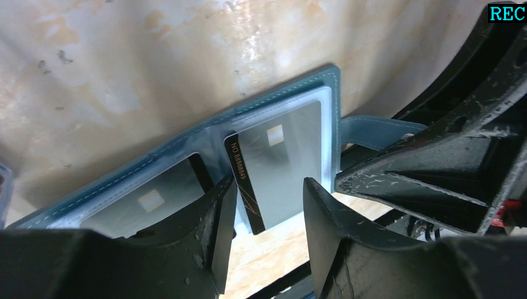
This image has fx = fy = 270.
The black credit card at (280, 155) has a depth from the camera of 150mm.
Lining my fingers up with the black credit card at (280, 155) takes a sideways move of 7mm to the right.
